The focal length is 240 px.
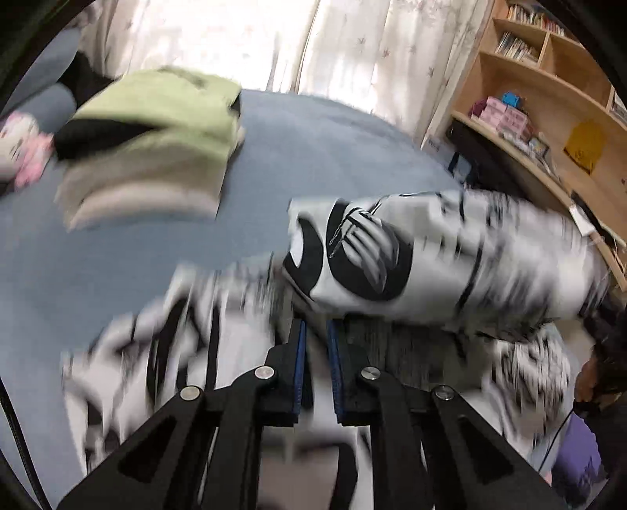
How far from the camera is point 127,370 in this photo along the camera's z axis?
0.167m

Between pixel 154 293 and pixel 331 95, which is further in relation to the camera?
pixel 331 95

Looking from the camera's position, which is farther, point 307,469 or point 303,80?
point 303,80

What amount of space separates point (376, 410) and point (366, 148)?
30.38 inches

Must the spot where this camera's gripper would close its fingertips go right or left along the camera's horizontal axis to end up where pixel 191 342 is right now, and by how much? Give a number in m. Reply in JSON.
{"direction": "left", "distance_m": 0.117}

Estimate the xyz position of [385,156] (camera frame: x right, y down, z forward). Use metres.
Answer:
(0.230, -0.346, 0.687)

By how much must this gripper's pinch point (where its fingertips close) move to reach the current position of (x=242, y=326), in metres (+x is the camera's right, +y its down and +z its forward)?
(-0.070, 0.026, 0.104)

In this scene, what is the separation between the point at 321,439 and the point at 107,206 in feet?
1.300

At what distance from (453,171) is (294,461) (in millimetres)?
1426

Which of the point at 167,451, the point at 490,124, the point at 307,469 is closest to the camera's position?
the point at 167,451

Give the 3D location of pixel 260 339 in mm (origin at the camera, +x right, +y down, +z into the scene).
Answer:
(-52, 73, 230)

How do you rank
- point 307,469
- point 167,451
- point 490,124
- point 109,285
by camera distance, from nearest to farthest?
point 167,451 < point 307,469 < point 109,285 < point 490,124

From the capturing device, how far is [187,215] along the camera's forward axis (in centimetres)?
31.4

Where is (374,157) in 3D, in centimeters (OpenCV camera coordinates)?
(18.6, -32.6, 66.0)

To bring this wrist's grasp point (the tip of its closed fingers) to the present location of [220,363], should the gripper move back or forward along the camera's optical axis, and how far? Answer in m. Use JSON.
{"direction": "forward", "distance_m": 0.073}

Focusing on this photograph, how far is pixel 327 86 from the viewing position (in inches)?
37.40

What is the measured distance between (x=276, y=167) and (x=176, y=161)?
24.5 cm

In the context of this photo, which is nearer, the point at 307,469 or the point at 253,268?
the point at 307,469

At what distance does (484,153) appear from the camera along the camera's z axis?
871mm

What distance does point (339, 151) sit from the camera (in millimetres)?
625

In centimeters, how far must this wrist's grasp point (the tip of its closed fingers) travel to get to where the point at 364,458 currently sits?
15.8

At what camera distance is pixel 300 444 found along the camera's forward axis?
175mm

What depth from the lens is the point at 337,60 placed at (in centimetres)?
83.6

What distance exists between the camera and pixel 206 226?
1.024 feet

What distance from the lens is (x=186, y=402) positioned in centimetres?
5.7

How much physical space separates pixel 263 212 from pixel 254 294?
6.19 inches

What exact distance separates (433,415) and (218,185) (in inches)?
13.75
